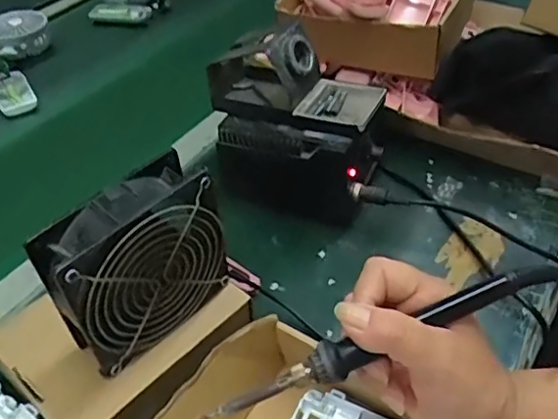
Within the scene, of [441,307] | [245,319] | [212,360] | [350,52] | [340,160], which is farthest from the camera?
[350,52]

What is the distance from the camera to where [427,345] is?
304 millimetres

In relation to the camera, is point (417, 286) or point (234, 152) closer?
point (417, 286)

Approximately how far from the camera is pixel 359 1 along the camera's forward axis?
0.696 m

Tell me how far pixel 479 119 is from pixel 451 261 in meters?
0.233

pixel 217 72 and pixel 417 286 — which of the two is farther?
pixel 217 72

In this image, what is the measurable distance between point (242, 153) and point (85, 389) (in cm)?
26.6

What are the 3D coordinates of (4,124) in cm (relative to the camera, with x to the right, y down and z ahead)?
(-35.7, -11.0, 77.0)

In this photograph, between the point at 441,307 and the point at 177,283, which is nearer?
the point at 441,307

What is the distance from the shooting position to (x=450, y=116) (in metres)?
0.718

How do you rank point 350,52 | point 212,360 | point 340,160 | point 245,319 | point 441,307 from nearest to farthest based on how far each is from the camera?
point 441,307
point 212,360
point 245,319
point 340,160
point 350,52

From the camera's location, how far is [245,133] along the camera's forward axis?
0.582 meters

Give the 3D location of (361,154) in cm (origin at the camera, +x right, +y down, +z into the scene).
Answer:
(8.0, -5.4, 57.6)

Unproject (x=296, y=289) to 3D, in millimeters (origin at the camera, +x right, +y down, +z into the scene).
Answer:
(16, 73, 543)

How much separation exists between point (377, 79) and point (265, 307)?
1.258ft

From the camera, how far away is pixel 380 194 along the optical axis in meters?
0.567

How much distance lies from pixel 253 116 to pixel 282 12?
0.223m

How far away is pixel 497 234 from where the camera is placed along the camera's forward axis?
21.97 inches

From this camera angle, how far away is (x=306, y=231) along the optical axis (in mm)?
590

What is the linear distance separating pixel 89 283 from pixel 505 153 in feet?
1.497

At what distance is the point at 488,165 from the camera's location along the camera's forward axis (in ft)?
2.130

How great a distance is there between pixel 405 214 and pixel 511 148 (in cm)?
14.7

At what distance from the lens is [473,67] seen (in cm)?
66.6
